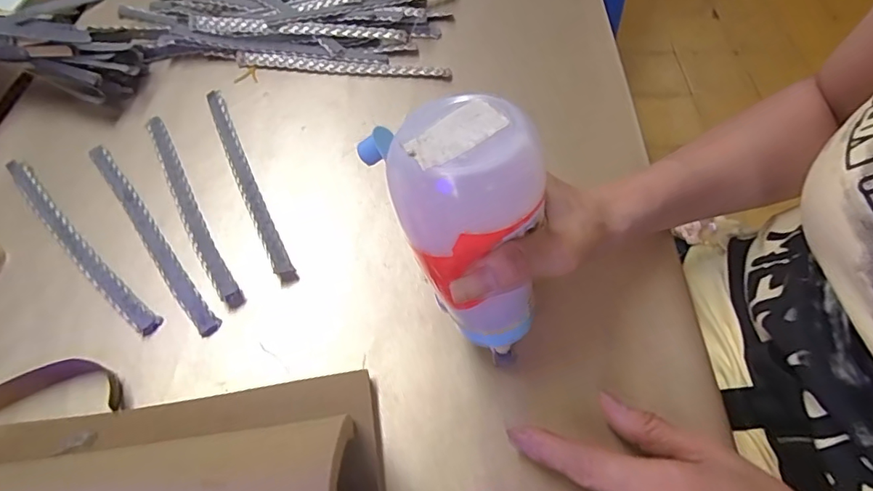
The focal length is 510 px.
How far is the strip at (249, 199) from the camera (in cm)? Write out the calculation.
Opposite edges: (210, 92), (290, 284)
Real size ≈ 15.6 cm
Size in the image = √((290 - 210)² + (284 - 92)²) = 208 px
Distance from the camera = focal length × real size / size in the image = 510 × 15.6 / 208 = 38.2 cm
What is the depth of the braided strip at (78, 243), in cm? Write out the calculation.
Opposite edges: (6, 164), (155, 332)
Real size ≈ 15.4 cm
Size in the image = √((155 - 6)² + (332 - 164)²) = 225 px
Distance from the camera = focal length × real size / size in the image = 510 × 15.4 / 225 = 34.9 cm
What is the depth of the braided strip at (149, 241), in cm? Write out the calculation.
Opposite edges: (93, 150), (213, 334)
Real size ≈ 15.3 cm
Size in the image = √((213 - 93)² + (334 - 150)²) = 220 px
Distance from the camera = focal length × real size / size in the image = 510 × 15.3 / 220 = 35.5 cm
